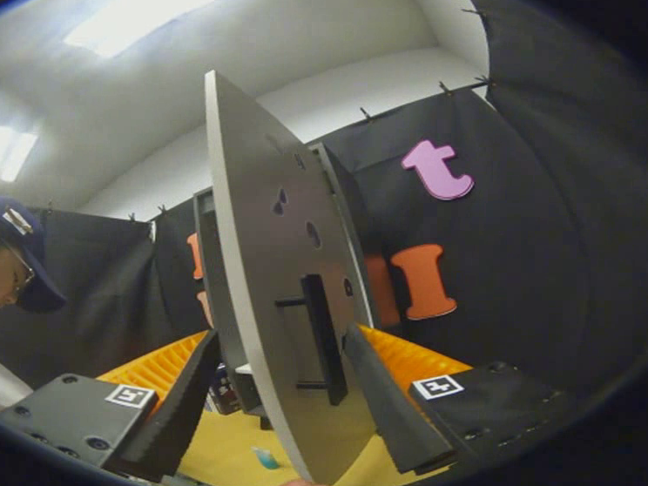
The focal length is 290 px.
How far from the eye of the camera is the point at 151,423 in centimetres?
5.5

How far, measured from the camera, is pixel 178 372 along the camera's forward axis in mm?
91

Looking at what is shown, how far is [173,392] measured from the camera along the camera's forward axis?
7.7 cm

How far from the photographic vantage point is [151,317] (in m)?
1.234

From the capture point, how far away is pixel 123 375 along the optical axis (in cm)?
7.7

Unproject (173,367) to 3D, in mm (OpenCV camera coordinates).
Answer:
(-59, 60, 94)

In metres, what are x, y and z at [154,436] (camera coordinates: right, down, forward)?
(-0.043, 0.063, 0.050)

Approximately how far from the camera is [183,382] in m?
0.085

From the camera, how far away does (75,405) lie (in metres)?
0.044

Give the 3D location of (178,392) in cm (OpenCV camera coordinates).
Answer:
(-4.8, 6.1, 7.8)

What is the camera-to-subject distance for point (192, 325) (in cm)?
118.7

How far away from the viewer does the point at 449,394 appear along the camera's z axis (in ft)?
0.242
